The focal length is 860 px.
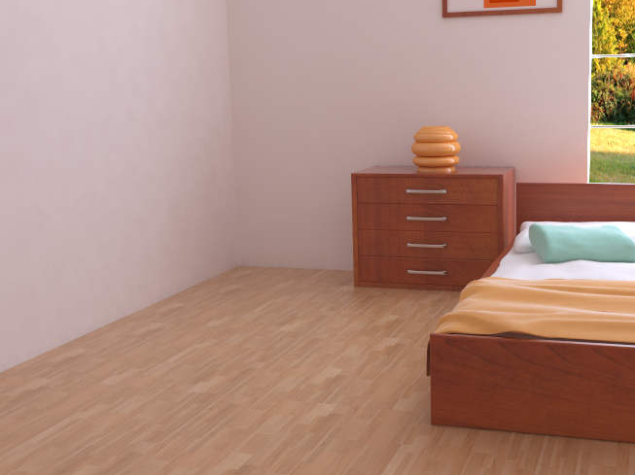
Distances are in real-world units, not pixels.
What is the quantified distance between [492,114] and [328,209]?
1120mm

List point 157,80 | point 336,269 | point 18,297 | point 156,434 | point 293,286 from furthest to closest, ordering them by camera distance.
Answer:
point 336,269, point 293,286, point 157,80, point 18,297, point 156,434

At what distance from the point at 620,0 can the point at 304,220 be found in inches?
119

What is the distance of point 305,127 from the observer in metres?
5.07

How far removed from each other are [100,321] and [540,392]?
223cm

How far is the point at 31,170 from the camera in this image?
3.58 m

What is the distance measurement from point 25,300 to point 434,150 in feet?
6.94

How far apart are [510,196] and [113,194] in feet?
6.63

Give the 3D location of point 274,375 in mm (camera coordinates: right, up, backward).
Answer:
(-159, -519, -3269)

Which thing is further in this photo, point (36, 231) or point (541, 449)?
point (36, 231)

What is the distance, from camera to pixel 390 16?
15.7 ft

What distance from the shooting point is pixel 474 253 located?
4.43 metres

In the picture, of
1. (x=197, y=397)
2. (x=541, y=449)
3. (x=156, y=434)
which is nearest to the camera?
(x=541, y=449)

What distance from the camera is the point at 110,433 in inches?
109

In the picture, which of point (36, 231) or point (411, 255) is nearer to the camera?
point (36, 231)

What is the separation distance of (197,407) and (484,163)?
2.42 meters

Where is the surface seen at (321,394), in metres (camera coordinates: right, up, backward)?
(0.02, -0.55, -3.04)

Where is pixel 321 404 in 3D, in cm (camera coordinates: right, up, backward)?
(1, -57, -294)

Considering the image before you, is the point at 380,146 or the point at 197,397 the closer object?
the point at 197,397

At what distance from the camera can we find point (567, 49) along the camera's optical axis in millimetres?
4476

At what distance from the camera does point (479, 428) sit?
2668 millimetres

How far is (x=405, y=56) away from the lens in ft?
15.7

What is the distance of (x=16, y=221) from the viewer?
3.51 meters
